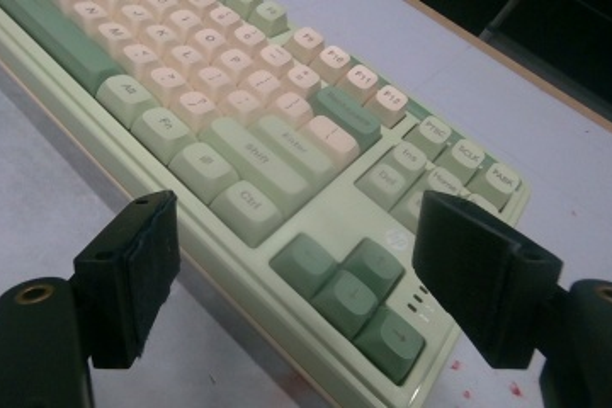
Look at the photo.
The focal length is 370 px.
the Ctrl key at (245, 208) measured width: 2.2 centimetres.
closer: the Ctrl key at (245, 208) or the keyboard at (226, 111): The Ctrl key.
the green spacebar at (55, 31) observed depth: 16.2 centimetres.
